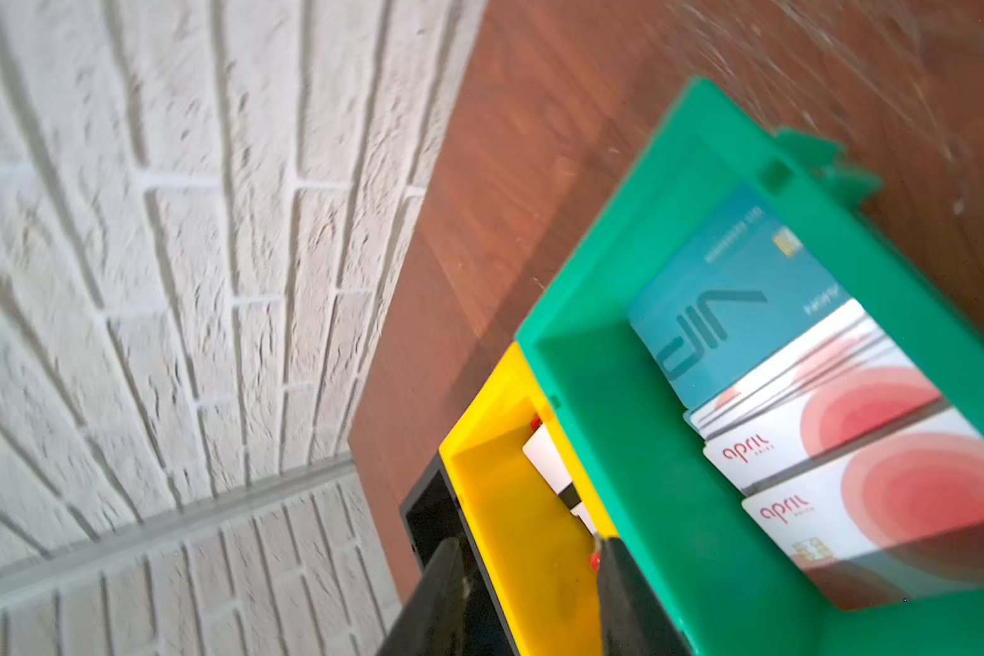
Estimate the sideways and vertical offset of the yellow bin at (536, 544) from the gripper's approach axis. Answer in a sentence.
To center the yellow bin at (536, 544) on the tool axis, the gripper moves 0.3 cm to the left and 14.1 cm down.
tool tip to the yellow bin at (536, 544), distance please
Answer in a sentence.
The yellow bin is located 18.2 cm from the end effector's fingertips.
